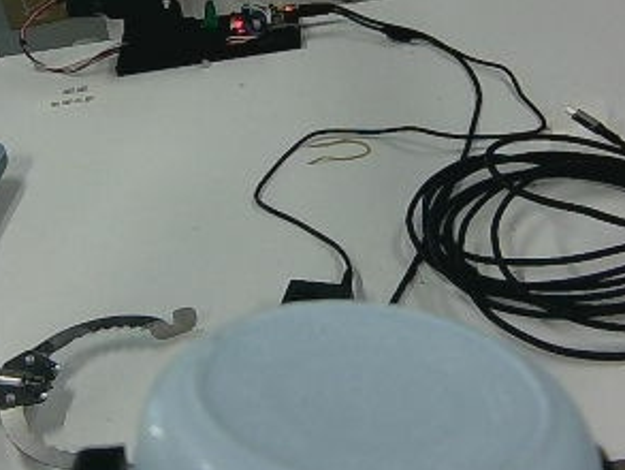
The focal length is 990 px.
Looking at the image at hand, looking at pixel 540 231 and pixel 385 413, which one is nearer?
pixel 385 413

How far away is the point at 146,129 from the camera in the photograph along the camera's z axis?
916mm

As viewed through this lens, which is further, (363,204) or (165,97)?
(165,97)

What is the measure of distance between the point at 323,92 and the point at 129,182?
20.2 cm

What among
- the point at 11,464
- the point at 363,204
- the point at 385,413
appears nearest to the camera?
the point at 385,413

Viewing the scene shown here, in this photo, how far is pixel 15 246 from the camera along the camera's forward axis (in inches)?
31.63

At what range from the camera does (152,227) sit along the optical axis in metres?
0.800

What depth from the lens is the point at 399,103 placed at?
88.8 cm

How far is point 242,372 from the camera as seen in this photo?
0.131 m

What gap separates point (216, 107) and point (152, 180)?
0.392 feet

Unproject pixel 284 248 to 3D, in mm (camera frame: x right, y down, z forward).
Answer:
(-21, 10, 756)

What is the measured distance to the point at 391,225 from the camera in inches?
29.87

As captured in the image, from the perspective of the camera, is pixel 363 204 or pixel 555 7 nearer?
pixel 363 204

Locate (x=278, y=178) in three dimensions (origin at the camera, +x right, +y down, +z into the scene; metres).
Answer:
(-0.029, -0.047, 0.826)

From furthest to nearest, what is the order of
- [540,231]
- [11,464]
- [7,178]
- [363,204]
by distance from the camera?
[7,178] > [363,204] > [540,231] > [11,464]

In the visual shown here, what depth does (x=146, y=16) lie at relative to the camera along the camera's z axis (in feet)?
3.252

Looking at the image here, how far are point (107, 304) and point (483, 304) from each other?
272mm

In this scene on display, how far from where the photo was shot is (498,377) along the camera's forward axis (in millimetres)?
134

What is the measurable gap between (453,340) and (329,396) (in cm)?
2.3

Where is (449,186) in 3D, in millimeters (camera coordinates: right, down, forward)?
(106, -38, 770)

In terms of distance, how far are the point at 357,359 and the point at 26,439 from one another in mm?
539

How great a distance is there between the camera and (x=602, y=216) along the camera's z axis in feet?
2.385

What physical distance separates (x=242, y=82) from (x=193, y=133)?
0.307 ft
